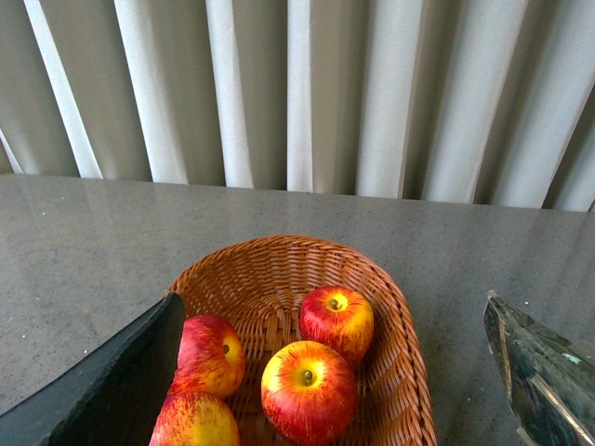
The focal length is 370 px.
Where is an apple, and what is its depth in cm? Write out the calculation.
Location: (309, 394)
Edge pixels: (261, 393), (356, 393)
Size in pixels = 356 - 261 = 95 px
True size ≈ 7.0 cm
Depth = focal length × true size / size in pixels = 370 × 7.0 / 95 = 27.3 cm
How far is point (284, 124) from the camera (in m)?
0.666
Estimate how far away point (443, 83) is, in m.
0.591
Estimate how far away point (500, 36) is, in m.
0.514
